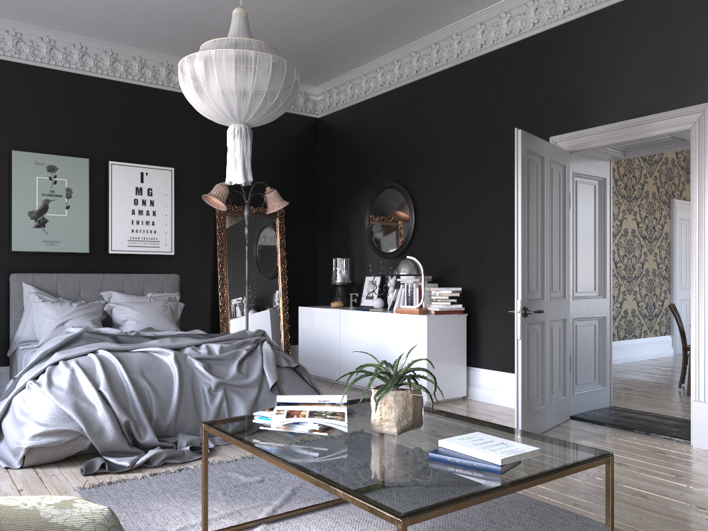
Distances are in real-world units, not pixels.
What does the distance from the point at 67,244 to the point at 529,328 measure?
16.3 ft

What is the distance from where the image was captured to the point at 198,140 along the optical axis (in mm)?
7646

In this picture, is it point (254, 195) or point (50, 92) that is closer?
point (50, 92)

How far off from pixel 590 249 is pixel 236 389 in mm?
3457

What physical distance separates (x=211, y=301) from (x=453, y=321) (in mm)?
3216

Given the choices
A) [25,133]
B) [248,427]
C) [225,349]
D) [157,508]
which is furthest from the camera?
[25,133]

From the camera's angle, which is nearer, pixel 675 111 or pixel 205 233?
pixel 675 111

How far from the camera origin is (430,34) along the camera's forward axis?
21.9 ft

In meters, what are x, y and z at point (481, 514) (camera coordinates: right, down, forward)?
(0.67, 1.24, 3.22)

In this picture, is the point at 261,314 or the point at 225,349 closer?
the point at 225,349

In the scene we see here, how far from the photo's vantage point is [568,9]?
17.7ft

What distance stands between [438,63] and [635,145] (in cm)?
237

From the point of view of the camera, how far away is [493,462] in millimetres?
2146

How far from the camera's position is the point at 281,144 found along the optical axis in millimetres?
8351

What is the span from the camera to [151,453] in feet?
13.2

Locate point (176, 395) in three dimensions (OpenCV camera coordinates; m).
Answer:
(-1.31, 0.87, 4.54)

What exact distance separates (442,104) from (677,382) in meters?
4.36

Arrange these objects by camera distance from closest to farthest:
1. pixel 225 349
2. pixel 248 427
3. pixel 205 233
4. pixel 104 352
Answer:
pixel 248 427 → pixel 104 352 → pixel 225 349 → pixel 205 233

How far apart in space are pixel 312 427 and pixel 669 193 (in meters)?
9.29

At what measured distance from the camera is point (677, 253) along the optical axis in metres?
10.0

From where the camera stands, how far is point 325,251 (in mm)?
8553

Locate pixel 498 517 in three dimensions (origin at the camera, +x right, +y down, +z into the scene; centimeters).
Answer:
(75, 124, 317)

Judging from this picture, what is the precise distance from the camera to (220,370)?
193 inches
